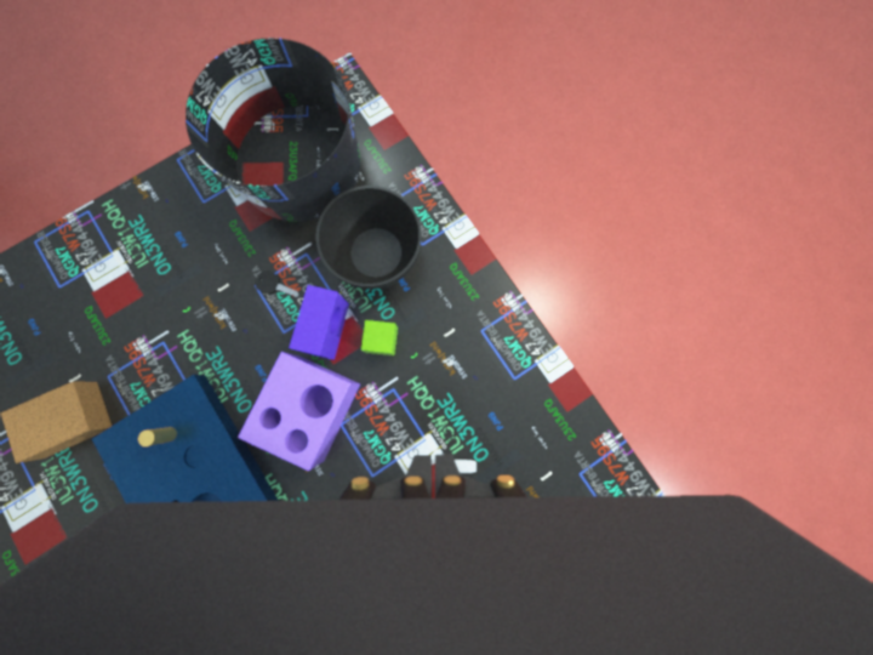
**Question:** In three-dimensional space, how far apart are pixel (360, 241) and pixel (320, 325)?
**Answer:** About 12.6 centimeters

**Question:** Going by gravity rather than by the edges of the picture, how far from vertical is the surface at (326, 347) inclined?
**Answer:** About 1°

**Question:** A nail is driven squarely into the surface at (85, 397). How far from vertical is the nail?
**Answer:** About 89°

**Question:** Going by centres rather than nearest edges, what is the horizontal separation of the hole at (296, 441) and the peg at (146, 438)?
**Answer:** About 14.3 centimeters

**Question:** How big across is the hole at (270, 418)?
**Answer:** About 2.1 centimeters

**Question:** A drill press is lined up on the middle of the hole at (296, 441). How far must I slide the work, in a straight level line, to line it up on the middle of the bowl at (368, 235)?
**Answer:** About 21.9 centimeters

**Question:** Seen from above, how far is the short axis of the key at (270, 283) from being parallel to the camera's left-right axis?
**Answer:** About 69°

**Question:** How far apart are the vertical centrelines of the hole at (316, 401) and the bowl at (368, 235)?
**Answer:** About 17.7 centimeters

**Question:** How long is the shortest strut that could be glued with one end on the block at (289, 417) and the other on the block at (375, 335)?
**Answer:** About 3.5 centimeters

